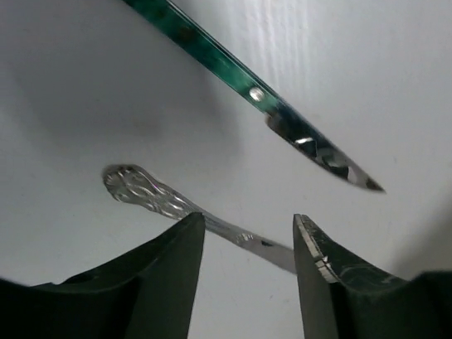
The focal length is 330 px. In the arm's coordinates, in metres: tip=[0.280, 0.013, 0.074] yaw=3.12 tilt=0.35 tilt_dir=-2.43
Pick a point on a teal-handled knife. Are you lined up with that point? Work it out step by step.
Teal-handled knife: pixel (250, 89)
Where the gripper would land: (223, 151)
Offset right in the picture ~ 0.017 m
Offset up in the picture ~ 0.037 m
Picture right, in the arm's axes = (cos(yaw), sin(yaw)) = (cos(3.12), sin(3.12)) = (-1.000, 0.022)
Picture up, in the arm's axes = (-sin(yaw), cos(yaw)) = (-0.022, -1.000)
Move = offset right * picture right + offset up * picture up = 0.017 * (-1.000, 0.022) + 0.037 * (-0.022, -1.000) = (-0.018, -0.037) m
Target = tip + move = (0.280, 0.013) + (-0.018, -0.037) = (0.262, -0.024) m
Length of the move = sqrt((-0.018)**2 + (-0.037)**2) = 0.041 m
Lined up (within 0.02 m)? 0.041 >= 0.02, so no
